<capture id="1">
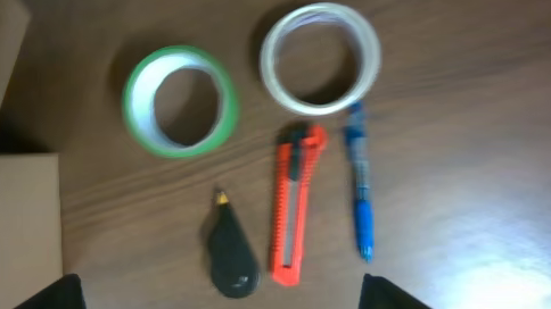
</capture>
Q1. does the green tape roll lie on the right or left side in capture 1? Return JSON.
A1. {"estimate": "left"}

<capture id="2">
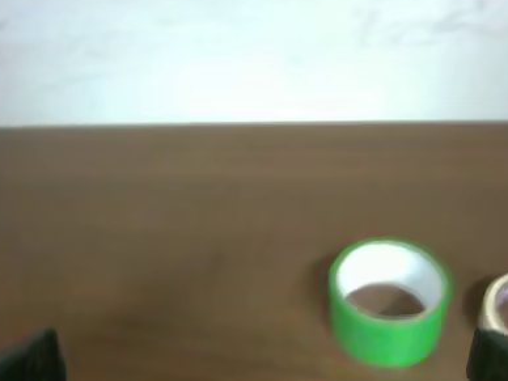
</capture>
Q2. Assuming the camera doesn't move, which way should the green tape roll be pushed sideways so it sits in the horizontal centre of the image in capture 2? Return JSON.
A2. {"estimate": "left"}

